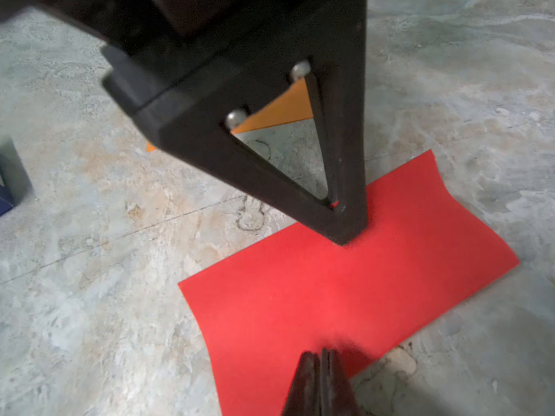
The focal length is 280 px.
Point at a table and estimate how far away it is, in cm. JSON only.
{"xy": [552, 100], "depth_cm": 15.3}
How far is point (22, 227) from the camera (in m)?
0.147
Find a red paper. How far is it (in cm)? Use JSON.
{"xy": [340, 300], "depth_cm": 10.9}
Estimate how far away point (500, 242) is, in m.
0.115
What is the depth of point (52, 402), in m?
0.103
